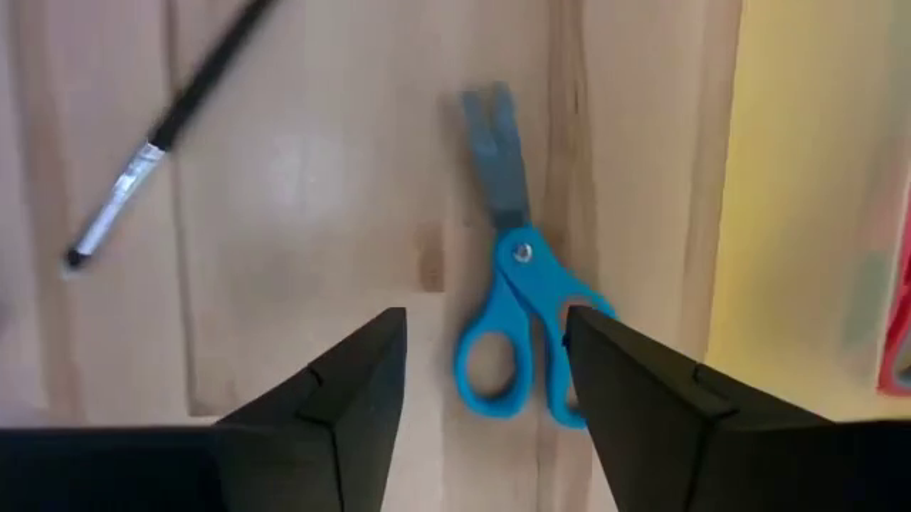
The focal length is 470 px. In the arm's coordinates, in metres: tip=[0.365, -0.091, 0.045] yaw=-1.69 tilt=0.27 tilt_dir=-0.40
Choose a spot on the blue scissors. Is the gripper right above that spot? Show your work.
Blue scissors: pixel (535, 286)
Going straight down, the gripper lands at: (471, 291)
Gap right in the picture ≈ 0.022 m
Gap up in the picture ≈ 0.004 m
Picture right, in the arm's axes = (cos(yaw), sin(yaw)) = (cos(-1.69), sin(-1.69)) = (-0.119, -0.993)
Picture up, in the arm's axes = (-sin(yaw), cos(yaw)) = (0.993, -0.119)
Move = gap right × picture right + gap up × picture up = 0.022 × (-0.119, -0.993) + 0.004 × (0.993, -0.119) = (0.001, -0.022) m
Target = tip + move = (0.365, -0.091) + (0.001, -0.022) = (0.366, -0.113) m
Distance to move = √(0.001² + (-0.022)²) = 0.022 m
Lined up (within 0.02 m)? 0.022 ≥ 0.02, so no
